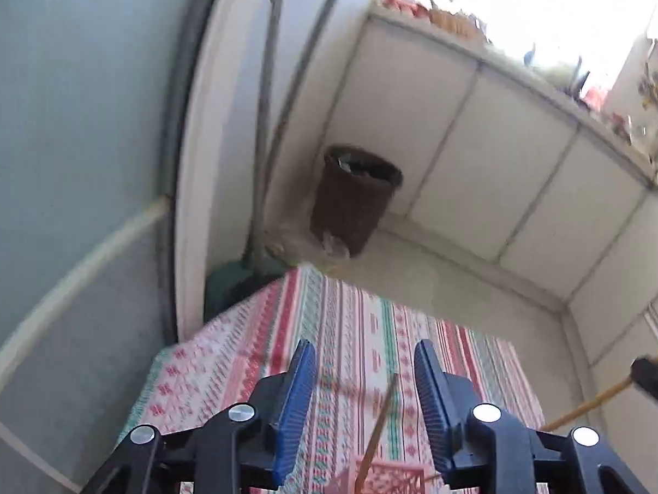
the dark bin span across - 209mm
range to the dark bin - 918mm
